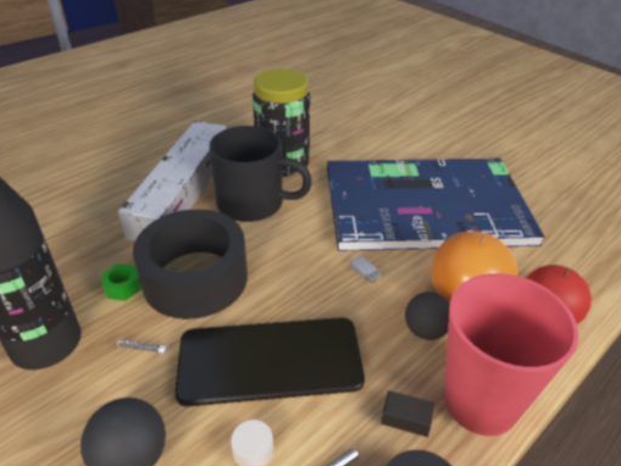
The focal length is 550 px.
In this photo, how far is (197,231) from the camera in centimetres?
55.7

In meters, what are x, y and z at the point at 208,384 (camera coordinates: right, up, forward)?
(-0.083, -0.123, 0.449)

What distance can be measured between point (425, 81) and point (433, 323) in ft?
1.775

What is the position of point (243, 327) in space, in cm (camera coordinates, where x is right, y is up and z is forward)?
(-6.0, -8.5, 49.3)

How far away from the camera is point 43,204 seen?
0.634m

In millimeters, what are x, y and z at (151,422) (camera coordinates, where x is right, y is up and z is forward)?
(-109, -131, 383)

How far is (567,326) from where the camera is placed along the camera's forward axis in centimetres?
38.2

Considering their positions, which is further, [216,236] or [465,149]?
[465,149]

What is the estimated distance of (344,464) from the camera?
0.402 meters

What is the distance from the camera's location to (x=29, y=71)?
0.892 metres

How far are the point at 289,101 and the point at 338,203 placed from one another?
0.127 metres

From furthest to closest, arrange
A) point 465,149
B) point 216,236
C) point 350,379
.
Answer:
point 465,149 → point 216,236 → point 350,379

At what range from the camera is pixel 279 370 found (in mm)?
460

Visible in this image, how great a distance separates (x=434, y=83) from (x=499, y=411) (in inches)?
24.39

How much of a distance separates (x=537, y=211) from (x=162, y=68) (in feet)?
2.072

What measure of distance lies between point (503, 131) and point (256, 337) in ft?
1.622

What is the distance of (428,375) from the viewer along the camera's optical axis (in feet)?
1.534

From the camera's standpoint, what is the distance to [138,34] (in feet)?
3.330

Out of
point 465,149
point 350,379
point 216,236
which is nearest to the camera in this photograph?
point 350,379

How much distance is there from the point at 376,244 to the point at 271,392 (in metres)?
0.205

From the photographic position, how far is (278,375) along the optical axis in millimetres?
457

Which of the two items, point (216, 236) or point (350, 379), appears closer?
point (350, 379)
